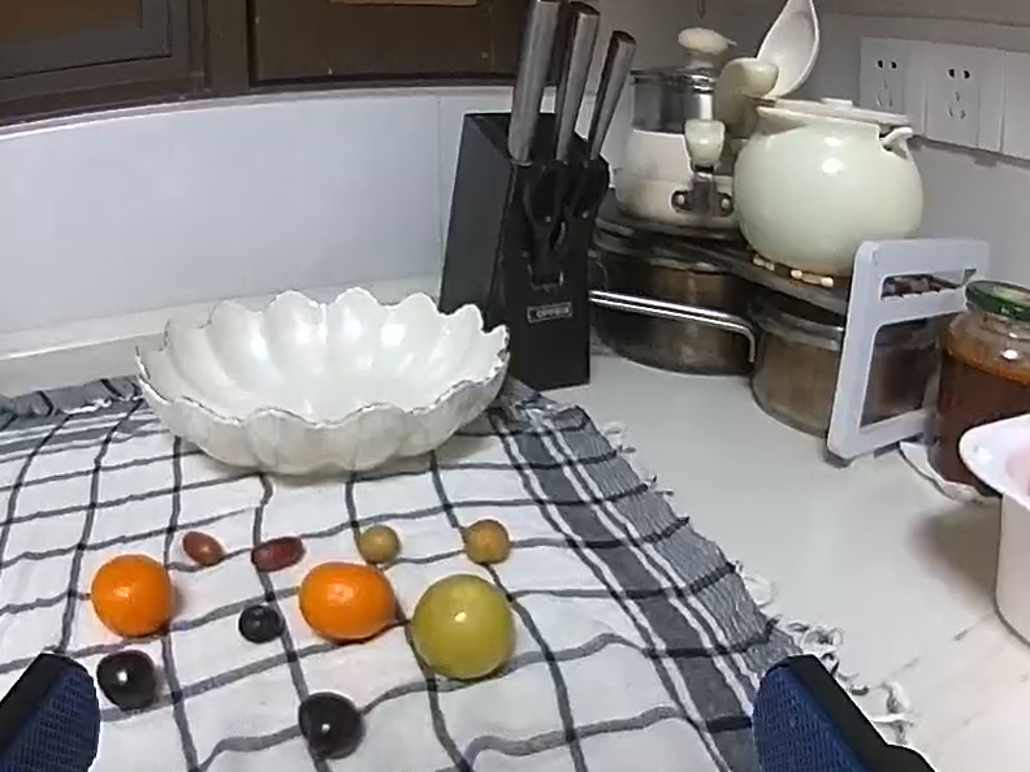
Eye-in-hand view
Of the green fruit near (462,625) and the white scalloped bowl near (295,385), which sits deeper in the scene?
the white scalloped bowl
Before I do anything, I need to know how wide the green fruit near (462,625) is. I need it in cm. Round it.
5 cm
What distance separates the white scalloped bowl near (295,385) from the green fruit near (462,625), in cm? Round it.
38 cm
